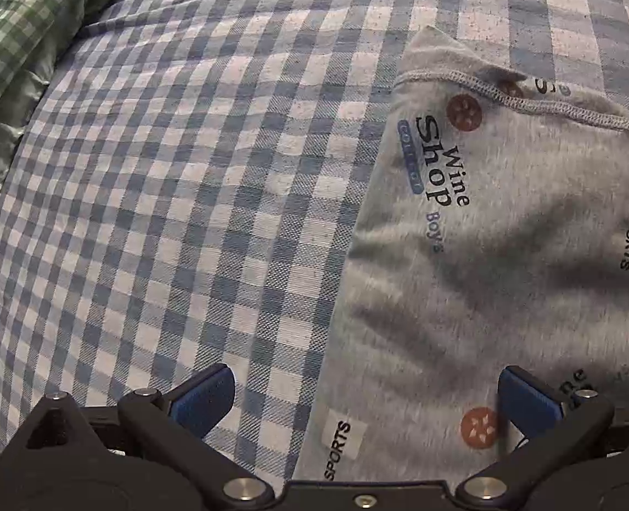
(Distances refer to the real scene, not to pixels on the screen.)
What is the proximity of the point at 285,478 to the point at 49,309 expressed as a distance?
0.651ft

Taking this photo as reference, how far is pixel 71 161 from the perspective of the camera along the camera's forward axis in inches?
11.13

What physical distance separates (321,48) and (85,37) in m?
0.29

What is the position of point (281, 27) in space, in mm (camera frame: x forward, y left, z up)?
(260, 28, 162)

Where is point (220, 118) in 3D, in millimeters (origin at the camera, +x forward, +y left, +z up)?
(247, 61, 87)

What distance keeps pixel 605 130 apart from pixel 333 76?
156mm

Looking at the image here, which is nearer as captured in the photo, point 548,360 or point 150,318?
point 548,360

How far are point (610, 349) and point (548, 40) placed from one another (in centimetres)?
19.3

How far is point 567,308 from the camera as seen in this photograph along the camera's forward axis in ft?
0.46

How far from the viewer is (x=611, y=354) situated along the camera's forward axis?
0.13 m

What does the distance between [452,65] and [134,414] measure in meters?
0.19

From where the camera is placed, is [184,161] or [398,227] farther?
[184,161]

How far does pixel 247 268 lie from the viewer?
0.685ft

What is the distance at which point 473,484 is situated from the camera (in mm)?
57

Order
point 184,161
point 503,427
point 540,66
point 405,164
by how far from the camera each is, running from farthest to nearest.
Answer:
point 184,161 > point 540,66 > point 405,164 > point 503,427

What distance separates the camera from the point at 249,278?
0.21 m

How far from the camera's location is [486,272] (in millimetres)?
148

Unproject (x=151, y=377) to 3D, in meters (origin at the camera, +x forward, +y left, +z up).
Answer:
(0.206, 0.091, -0.065)

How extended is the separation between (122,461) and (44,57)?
0.43 metres

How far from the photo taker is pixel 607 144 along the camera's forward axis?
0.460ft

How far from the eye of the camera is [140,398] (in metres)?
0.09

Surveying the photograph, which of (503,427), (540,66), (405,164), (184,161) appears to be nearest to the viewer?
(503,427)

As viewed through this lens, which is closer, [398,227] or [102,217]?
[398,227]
